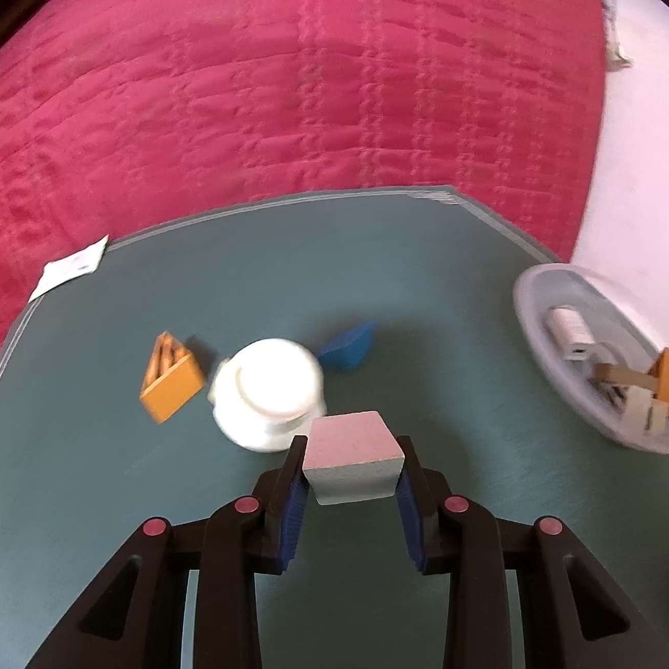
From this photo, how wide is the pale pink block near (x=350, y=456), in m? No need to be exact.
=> 0.03 m
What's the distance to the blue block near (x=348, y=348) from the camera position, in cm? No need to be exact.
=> 20 cm
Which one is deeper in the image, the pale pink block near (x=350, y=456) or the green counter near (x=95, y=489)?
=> the green counter
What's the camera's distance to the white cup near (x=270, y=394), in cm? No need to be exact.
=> 16 cm
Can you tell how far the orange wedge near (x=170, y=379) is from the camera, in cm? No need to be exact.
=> 17 cm
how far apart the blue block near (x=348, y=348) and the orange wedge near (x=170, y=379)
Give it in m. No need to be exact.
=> 0.11 m
